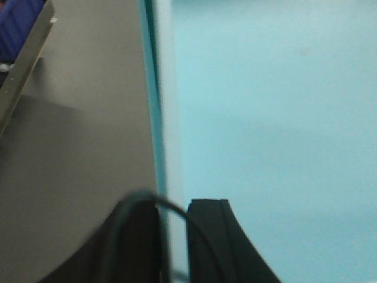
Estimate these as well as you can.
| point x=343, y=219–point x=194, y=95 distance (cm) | 11.6 |
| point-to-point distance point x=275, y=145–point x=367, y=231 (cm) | 7.3 |
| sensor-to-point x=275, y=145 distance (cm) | 21.9 |
